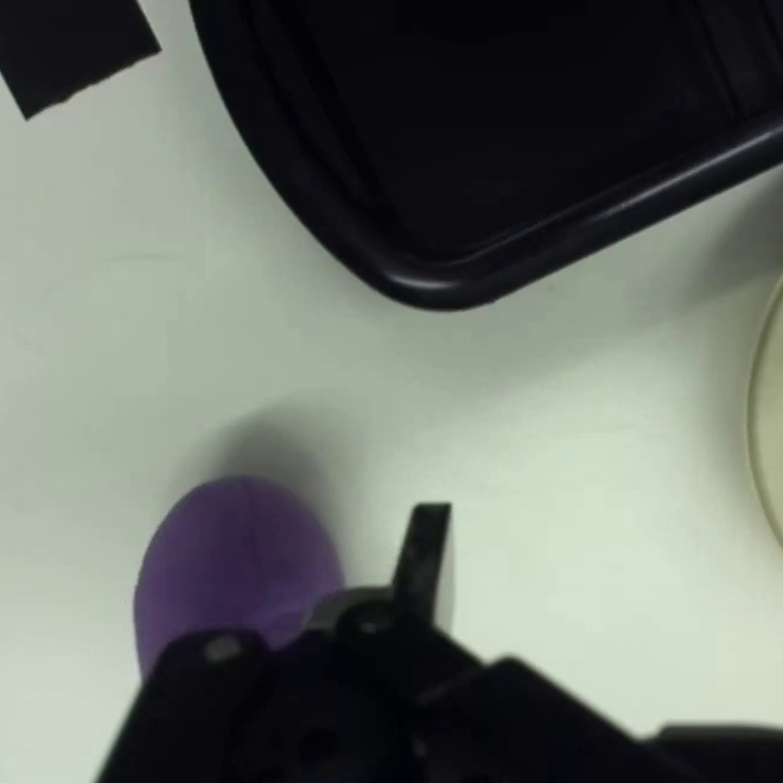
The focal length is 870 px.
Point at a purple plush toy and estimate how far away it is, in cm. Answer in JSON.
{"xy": [242, 564], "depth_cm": 24.5}
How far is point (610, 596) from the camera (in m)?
0.296
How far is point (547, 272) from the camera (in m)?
0.250
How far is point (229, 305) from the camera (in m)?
0.281
